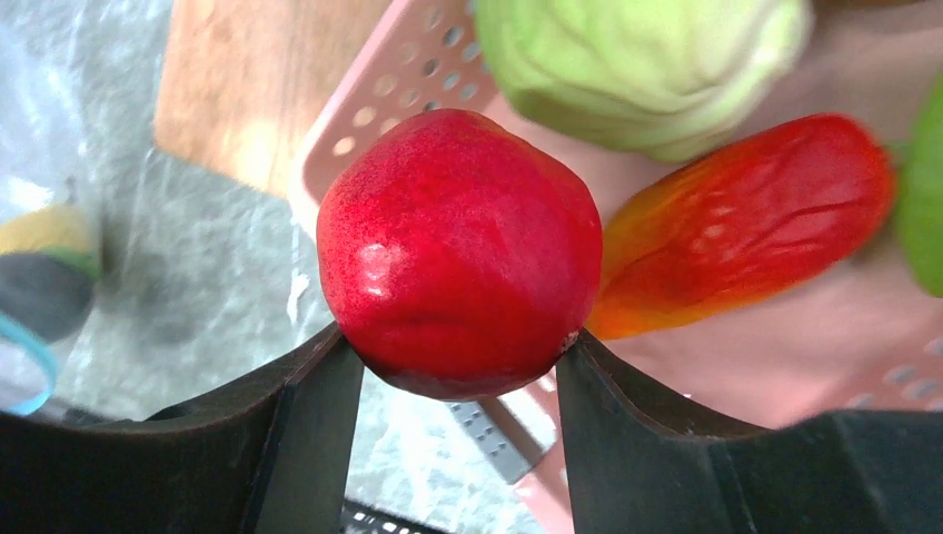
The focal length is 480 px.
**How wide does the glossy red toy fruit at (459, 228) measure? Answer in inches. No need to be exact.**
3 inches

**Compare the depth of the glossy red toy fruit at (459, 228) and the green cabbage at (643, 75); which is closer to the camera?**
the glossy red toy fruit

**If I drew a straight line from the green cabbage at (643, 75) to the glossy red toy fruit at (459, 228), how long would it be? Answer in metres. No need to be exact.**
0.07 metres

